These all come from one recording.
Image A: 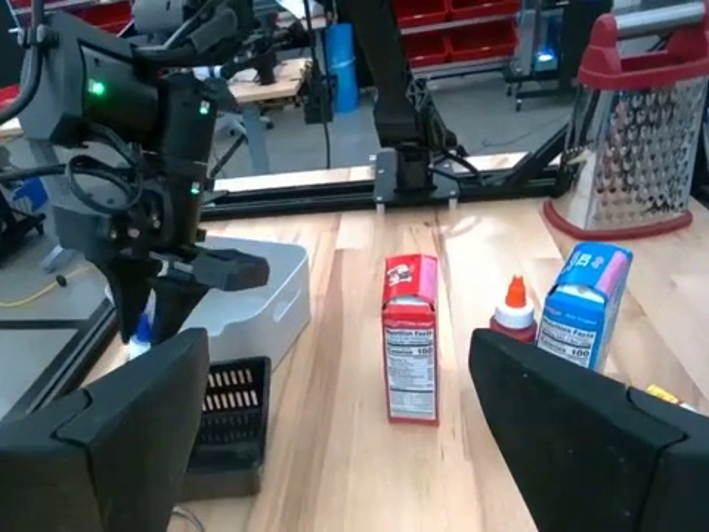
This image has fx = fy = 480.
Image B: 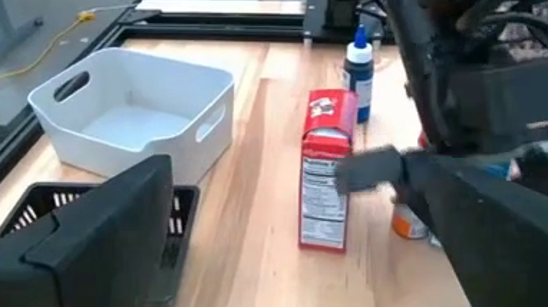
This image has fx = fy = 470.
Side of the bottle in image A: right.
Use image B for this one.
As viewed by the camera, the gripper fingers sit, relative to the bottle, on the left.
